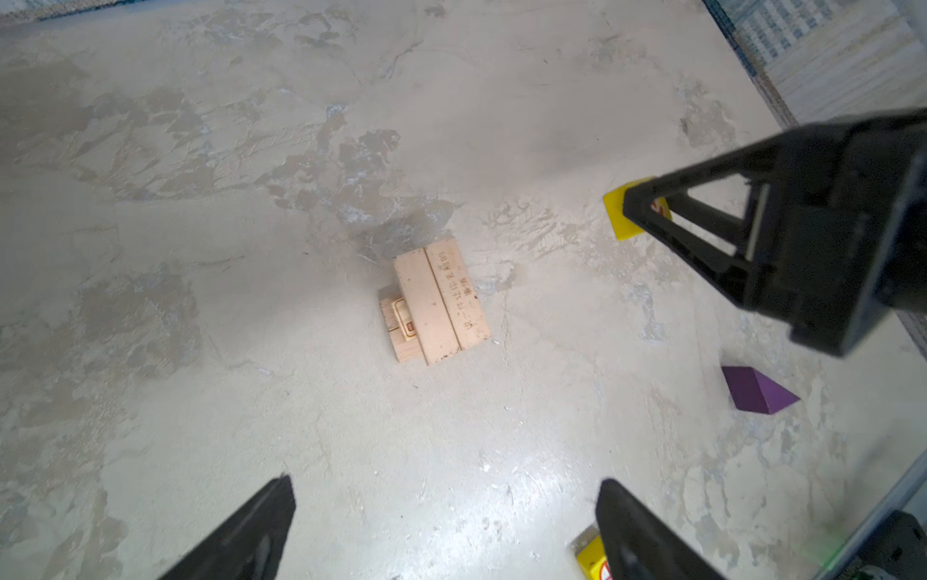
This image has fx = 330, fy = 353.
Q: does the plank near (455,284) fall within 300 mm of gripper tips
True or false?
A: true
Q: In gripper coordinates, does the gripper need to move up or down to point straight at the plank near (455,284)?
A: down
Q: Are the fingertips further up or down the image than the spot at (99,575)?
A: up
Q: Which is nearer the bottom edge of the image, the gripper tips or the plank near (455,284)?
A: the gripper tips
